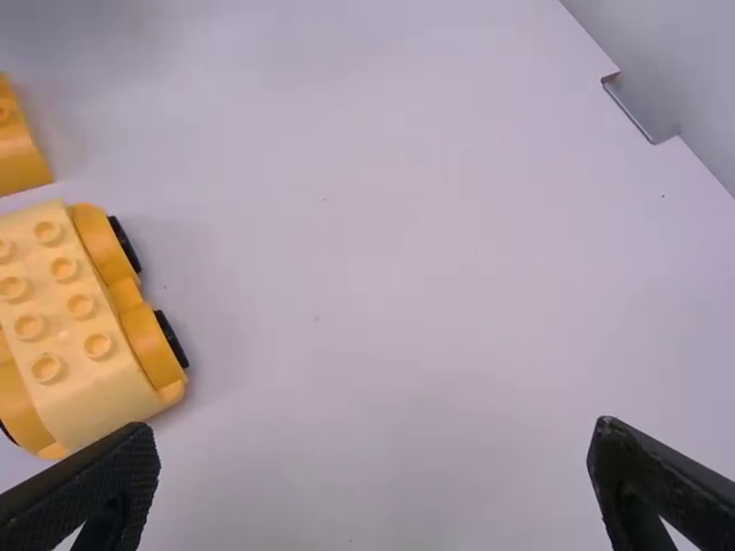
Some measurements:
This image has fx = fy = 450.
- Say whether the yellow block located at [24, 169] is less than 40 centimeters from the pincer tips. (yes/no)
- yes
